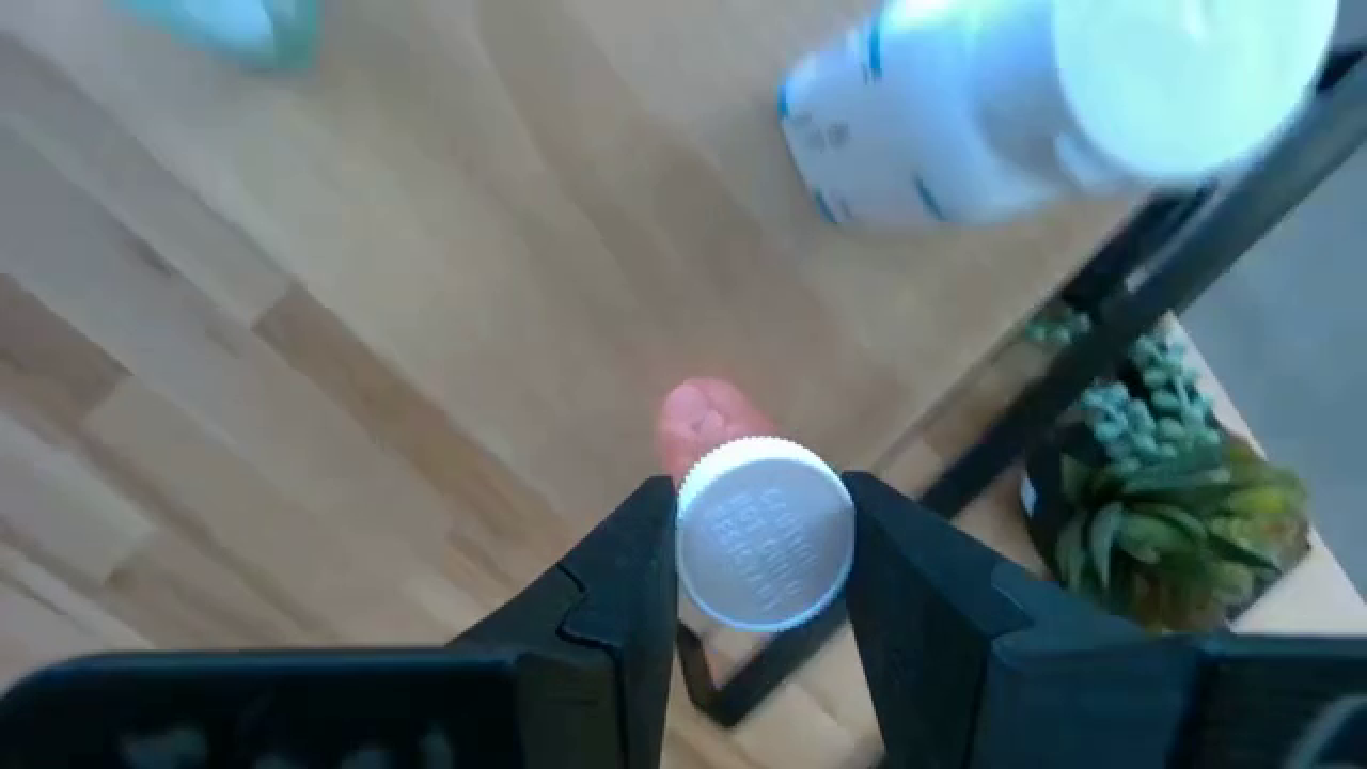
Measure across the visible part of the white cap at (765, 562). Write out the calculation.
True size ≈ 2.6 cm
Edge pixels: (765, 438), (765, 631)
Apparent size = 631 − 438 = 193 px
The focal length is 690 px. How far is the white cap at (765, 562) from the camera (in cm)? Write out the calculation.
Distance = focal length × true size / apparent size = 690 × 2.6 / 193 = 9.3 cm
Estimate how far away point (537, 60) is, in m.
0.144
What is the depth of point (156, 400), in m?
0.276
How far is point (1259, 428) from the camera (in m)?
1.385
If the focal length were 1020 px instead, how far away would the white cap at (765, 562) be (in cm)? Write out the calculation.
Distance = focal length × true size / apparent size = 1020 × 2.6 / 193 = 13.7 cm
